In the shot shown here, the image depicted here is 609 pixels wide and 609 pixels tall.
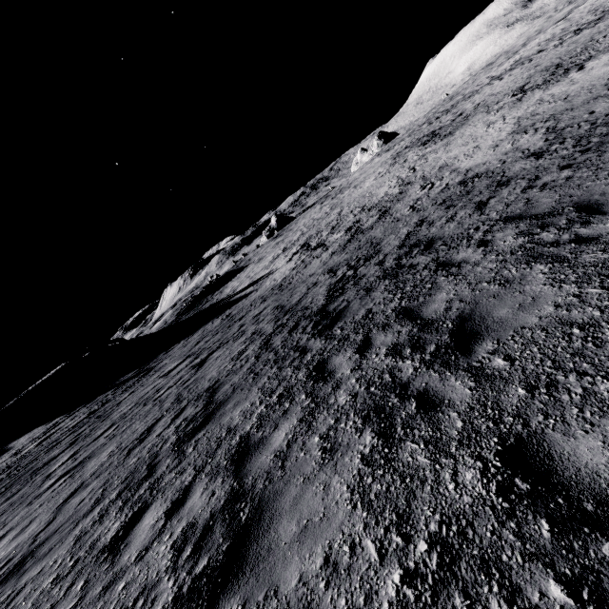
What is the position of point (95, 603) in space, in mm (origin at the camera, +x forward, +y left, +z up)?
(3891, 2669, -3824)

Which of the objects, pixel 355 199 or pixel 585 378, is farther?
pixel 355 199

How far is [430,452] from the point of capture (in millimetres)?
3188

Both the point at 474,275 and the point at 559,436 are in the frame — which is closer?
the point at 559,436

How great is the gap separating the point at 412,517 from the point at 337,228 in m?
26.8

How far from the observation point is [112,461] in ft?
26.6

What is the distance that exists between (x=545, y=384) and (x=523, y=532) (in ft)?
5.07

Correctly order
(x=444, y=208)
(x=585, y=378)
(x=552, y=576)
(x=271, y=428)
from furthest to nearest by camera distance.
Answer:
1. (x=444, y=208)
2. (x=271, y=428)
3. (x=585, y=378)
4. (x=552, y=576)

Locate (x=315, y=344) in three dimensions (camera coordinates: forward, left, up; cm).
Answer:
(763, -27, -101)

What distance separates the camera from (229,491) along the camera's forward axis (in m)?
4.41

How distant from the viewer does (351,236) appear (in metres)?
20.6

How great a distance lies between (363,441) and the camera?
12.7ft

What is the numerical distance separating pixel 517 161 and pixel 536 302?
36.0 feet

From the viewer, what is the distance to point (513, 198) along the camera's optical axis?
8.97m

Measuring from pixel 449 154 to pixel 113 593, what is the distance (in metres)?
27.2

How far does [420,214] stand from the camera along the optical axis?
47.2ft

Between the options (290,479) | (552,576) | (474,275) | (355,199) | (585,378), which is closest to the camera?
(552,576)

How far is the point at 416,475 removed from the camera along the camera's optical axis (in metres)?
3.05

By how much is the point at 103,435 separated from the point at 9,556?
481 cm

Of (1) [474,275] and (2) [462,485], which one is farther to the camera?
(1) [474,275]

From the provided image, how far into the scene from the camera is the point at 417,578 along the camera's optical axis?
7.56 ft

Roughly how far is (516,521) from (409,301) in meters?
4.95

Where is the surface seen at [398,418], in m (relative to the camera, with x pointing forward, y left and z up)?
(3.87, -1.19, -1.45)
